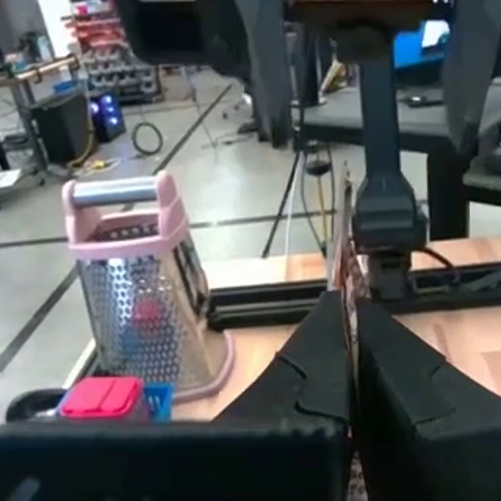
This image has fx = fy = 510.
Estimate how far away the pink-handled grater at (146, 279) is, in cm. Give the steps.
Actual span ≈ 24.5 cm
Endpoints: (121, 180), (177, 400)
Apparent span = sqrt((177 - 121)^2 + (400 - 180)^2) = 227 px
Distance from the camera = focal length * actual span / apparent span = 510 * 24.5 / 227 = 55.0 cm
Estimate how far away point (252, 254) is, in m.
2.535
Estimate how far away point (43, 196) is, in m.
3.725
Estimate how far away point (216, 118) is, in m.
5.049
